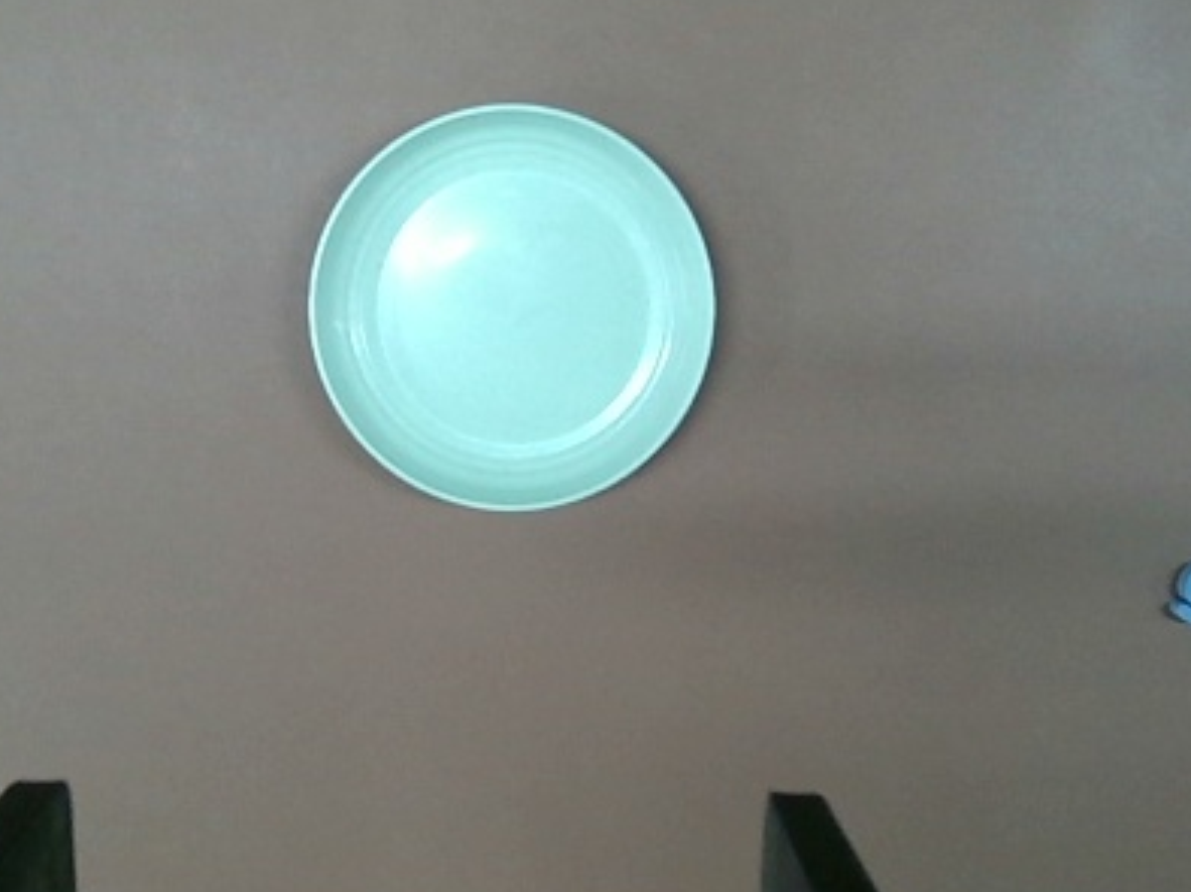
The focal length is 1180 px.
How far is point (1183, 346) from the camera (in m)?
0.587
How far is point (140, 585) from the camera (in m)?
0.630
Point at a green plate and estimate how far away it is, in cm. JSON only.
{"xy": [509, 270], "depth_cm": 59.3}
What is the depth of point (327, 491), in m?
0.618
